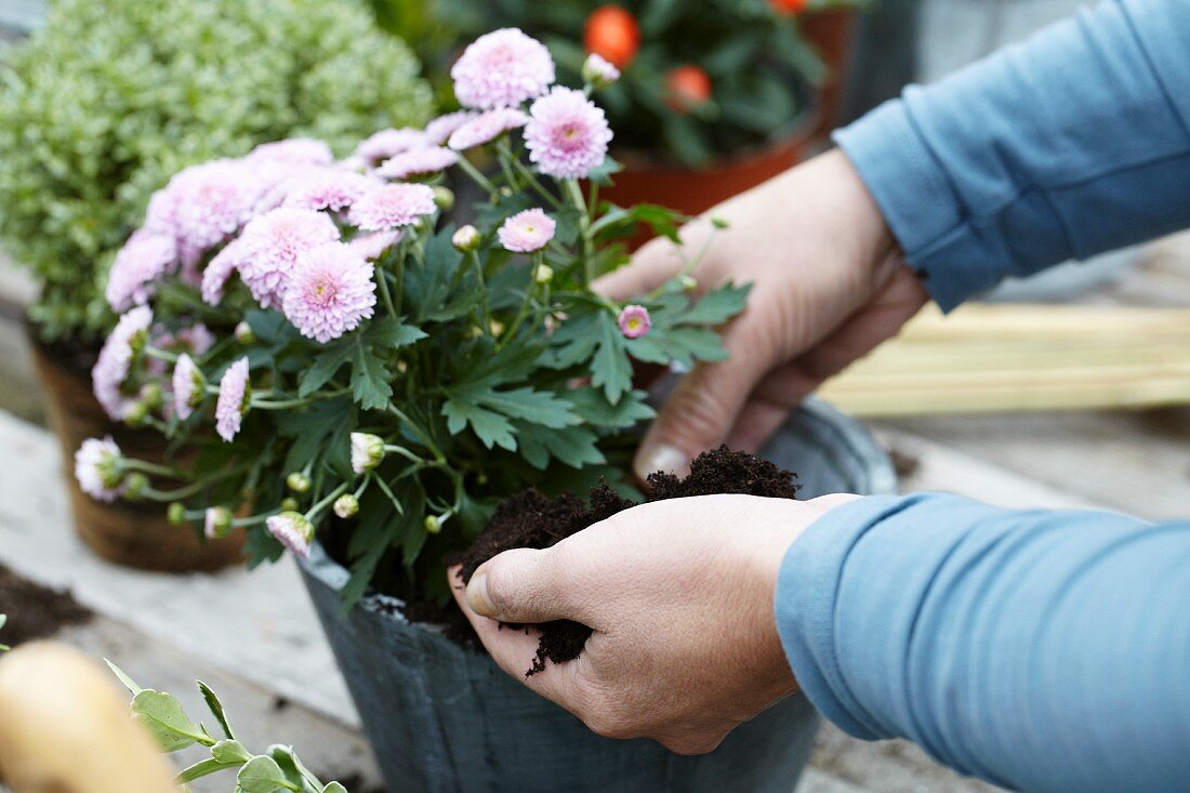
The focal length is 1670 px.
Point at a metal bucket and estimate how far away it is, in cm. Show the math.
Location: (526, 730)
Endpoints: (369, 740), (893, 487)
Size in the image = √((893 - 369)² + (740 - 487)²) = 582 px
Actual size ≈ 18.7 cm
Distance = focal length · actual size / size in the image = 1670 · 18.7 / 582 = 53.7 cm
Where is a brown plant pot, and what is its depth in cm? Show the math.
Location: (118, 518)
Endpoints: (30, 332), (180, 570)
Size in the image = √((180 - 30)² + (570 - 332)²) = 281 px
Actual size ≈ 12.5 cm
Distance = focal length · actual size / size in the image = 1670 · 12.5 / 281 = 74.3 cm
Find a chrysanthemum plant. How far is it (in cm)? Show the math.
Location: (391, 330)
Endpoints: (76, 463), (676, 215)
Size in the image = √((676 - 76)² + (463 - 215)²) = 649 px
Actual size ≈ 21.3 cm
Distance = focal length · actual size / size in the image = 1670 · 21.3 / 649 = 54.8 cm
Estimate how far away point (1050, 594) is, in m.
0.398
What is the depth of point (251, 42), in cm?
77.4
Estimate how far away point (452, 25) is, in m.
1.062
